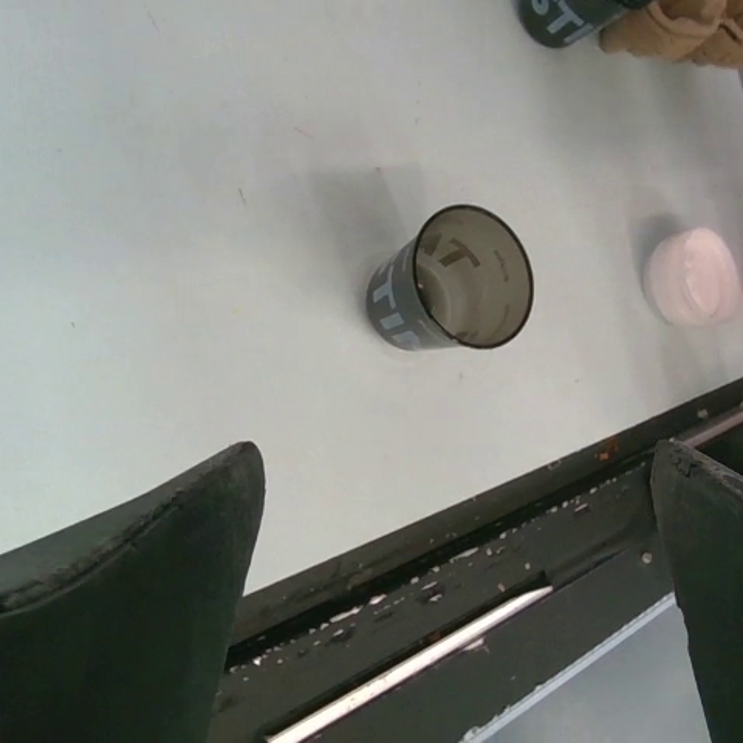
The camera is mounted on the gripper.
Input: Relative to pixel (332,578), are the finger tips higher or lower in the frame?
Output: higher
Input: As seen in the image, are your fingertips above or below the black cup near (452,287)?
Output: below
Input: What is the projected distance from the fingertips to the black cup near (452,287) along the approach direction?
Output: around 26.6 cm
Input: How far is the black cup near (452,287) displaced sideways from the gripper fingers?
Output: 0.5 cm left
